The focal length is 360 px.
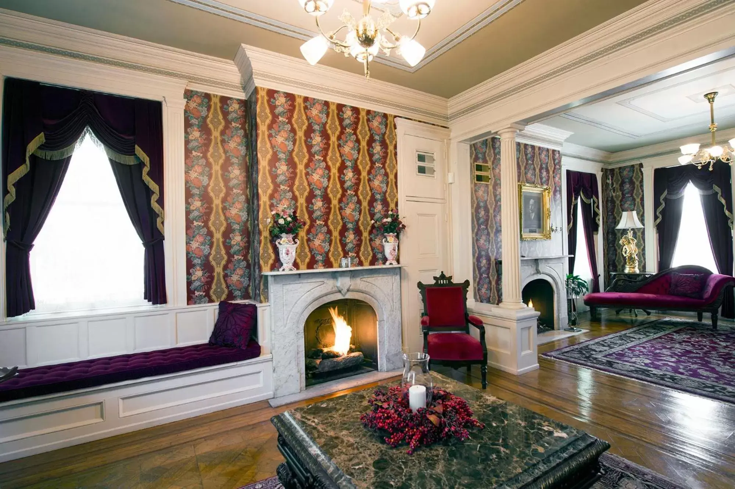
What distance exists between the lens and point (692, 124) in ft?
20.1

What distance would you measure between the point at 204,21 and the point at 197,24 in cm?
9

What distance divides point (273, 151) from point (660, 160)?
7.91 m

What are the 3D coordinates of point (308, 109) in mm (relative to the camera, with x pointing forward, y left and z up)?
(4020, 660, 1503)

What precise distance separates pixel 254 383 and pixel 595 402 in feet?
10.7

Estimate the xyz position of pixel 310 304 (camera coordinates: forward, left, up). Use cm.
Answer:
(388, 61, -64)

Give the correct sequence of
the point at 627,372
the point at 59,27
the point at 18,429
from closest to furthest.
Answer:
the point at 18,429 → the point at 59,27 → the point at 627,372

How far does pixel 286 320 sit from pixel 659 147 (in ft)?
26.6

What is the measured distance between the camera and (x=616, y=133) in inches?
255

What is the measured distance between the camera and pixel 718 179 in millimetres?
6688

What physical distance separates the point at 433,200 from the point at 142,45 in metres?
3.62

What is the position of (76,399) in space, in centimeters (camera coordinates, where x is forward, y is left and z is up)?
(279, 224, -119)

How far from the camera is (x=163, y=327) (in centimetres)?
360

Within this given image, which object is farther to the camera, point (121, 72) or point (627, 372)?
point (627, 372)

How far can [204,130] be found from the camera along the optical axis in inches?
150

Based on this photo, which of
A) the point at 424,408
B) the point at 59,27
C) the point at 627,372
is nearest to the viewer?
the point at 424,408

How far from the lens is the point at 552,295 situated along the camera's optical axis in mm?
6430

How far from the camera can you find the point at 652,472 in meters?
2.33

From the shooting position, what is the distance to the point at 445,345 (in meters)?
3.78

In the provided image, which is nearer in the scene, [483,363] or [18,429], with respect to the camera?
[18,429]

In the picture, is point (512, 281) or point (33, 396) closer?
point (33, 396)

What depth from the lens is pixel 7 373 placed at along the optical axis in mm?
2223

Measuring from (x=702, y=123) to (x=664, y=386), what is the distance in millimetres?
4946
